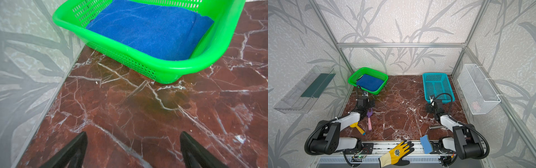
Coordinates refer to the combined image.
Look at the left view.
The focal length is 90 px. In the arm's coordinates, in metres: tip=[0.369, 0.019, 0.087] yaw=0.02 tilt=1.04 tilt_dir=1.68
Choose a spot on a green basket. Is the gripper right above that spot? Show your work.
Green basket: at (127, 50)
Spot straight below the gripper: (140, 142)
Gap right in the picture ~ -0.002 m
Gap up in the picture ~ 0.094 m
Picture right, in the arm's axes = (cos(yaw), sin(yaw)) = (cos(0.02), sin(0.02)) = (1.000, 0.020)
Picture up, in the arm's axes = (-sin(yaw), cos(yaw)) = (-0.020, 1.000)
Move = gap right * picture right + gap up * picture up = -0.002 * (1.000, 0.020) + 0.094 * (-0.020, 1.000) = (-0.004, 0.094) m
Target = tip + move = (0.369, 0.019) + (-0.004, 0.094) = (0.365, 0.113) m
Distance to move = sqrt((-0.004)**2 + 0.094**2) = 0.094 m
Lined up (within 0.02 m)? 0.094 >= 0.02, so no
